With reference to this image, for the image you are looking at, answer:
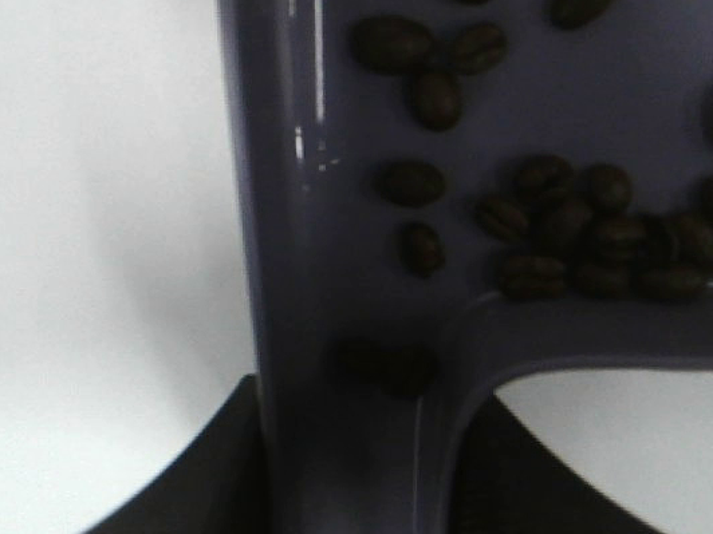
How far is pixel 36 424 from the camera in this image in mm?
158

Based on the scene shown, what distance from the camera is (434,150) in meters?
0.113

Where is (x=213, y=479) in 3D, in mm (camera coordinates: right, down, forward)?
(-18, 26, 83)

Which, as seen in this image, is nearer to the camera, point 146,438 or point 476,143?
point 476,143

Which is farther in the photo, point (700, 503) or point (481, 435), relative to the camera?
point (700, 503)

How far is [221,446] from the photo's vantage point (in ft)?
0.299

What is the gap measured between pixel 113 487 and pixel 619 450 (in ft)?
0.388

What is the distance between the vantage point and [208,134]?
126 mm

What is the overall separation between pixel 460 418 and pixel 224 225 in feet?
0.201

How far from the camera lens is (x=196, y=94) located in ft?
0.402

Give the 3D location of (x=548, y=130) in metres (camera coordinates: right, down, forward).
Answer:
(0.033, -0.023, 0.112)

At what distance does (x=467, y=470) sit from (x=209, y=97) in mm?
79

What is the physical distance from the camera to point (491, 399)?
106 mm

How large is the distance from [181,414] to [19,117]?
7.3 centimetres

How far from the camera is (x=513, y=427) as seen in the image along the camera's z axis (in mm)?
97

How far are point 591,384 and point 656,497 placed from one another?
3.3 centimetres

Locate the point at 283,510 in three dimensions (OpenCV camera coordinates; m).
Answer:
(-0.014, 0.048, 0.132)

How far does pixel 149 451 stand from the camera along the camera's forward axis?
0.159m

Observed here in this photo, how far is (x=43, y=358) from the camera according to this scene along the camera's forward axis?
0.493 feet

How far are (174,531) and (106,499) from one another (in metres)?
0.108

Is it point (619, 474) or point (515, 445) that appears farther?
point (619, 474)

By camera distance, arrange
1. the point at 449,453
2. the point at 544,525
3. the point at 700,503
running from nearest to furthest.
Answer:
1. the point at 544,525
2. the point at 449,453
3. the point at 700,503

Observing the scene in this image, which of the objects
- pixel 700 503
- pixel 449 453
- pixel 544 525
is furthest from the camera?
pixel 700 503
